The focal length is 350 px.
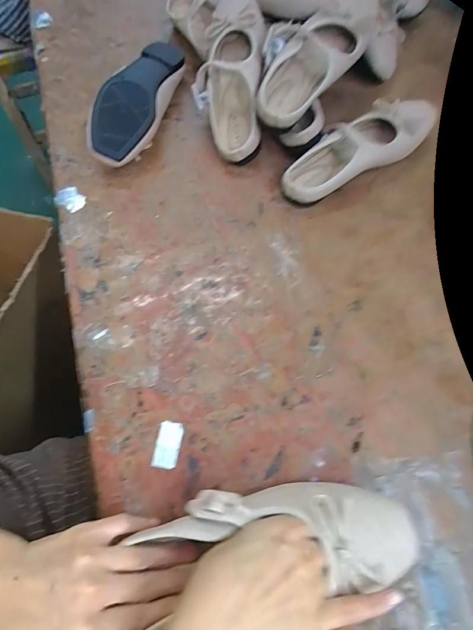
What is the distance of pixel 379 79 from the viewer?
55.2cm

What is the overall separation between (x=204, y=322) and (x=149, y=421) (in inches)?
4.64

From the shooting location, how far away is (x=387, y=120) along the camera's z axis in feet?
1.54

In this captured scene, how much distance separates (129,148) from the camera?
1.476 feet

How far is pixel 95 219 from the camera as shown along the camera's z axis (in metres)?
0.45

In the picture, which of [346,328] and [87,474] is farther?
[87,474]

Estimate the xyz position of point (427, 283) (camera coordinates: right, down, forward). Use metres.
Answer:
(0.222, -0.037, 0.410)

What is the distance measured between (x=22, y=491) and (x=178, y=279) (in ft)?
0.93

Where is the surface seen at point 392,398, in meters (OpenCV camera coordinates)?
(0.158, 0.085, 0.356)

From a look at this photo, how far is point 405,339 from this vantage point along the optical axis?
1.266 feet

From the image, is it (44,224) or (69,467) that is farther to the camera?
(44,224)

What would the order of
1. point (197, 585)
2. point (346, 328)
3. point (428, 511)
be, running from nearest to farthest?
1. point (197, 585)
2. point (428, 511)
3. point (346, 328)

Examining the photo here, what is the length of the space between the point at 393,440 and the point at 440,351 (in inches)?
4.46

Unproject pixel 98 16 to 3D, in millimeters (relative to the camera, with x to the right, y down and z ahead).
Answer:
(-247, -533, 627)

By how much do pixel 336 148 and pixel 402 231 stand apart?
0.484 feet

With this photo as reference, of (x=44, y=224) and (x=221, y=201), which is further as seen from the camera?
(x=44, y=224)

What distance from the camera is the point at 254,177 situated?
1.570 feet

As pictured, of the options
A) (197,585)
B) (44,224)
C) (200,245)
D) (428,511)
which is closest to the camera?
(197,585)

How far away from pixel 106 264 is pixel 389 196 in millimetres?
376

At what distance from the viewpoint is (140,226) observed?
0.45 m

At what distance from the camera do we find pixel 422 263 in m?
0.43

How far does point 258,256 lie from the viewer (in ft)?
1.40

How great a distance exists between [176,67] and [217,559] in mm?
621
